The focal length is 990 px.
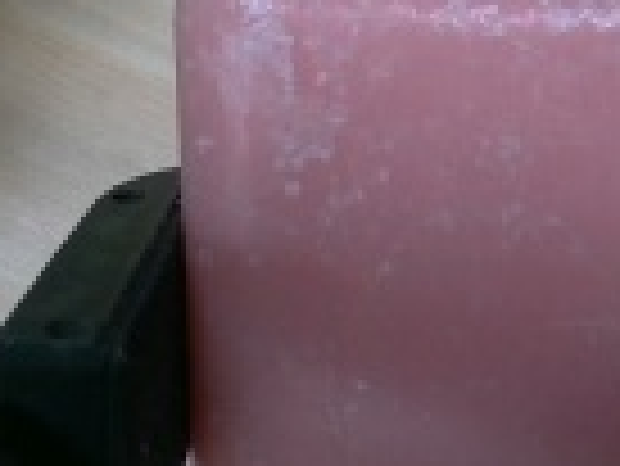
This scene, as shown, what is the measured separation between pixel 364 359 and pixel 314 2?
0.098 ft

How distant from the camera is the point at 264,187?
3.21 inches

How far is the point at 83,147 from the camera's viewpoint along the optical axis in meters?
0.209

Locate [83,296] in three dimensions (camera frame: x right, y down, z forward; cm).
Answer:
(-1.8, 0.5, 7.9)

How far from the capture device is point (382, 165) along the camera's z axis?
7.9 centimetres

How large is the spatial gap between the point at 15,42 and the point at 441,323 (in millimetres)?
151

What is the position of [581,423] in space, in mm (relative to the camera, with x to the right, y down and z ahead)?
(23, 16, 83)

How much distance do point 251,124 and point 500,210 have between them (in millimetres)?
21

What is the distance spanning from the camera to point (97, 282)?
0.266 feet

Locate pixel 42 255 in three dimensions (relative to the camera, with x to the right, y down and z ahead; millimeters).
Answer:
(-56, 5, 215)

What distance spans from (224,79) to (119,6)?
13.1cm

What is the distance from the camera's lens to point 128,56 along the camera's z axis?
0.205 metres

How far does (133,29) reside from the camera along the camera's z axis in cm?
20.3

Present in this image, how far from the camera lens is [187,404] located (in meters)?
0.092

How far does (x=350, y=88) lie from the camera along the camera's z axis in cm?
7.8

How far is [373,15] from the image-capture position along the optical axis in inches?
3.01
